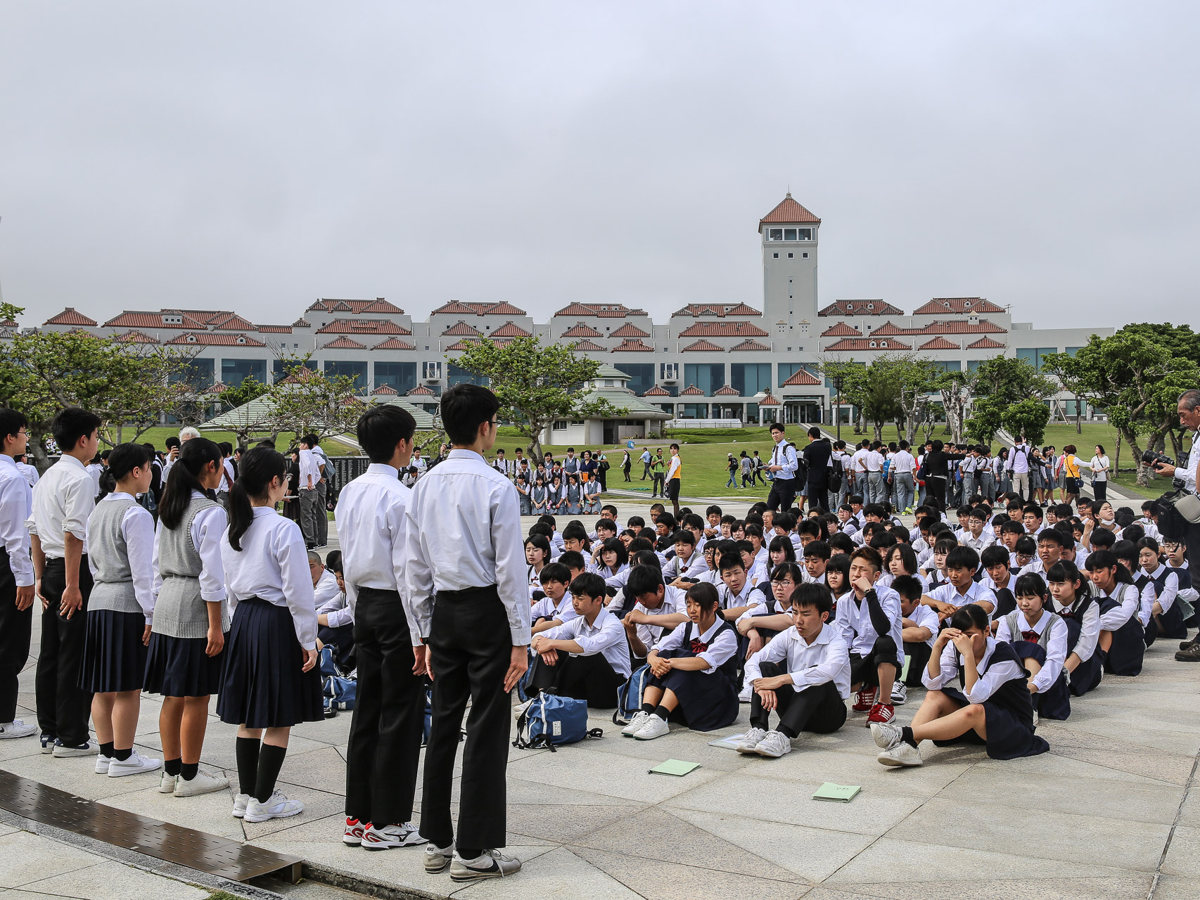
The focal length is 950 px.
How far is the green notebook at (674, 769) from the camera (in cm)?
555.5
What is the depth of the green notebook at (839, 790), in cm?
502.7
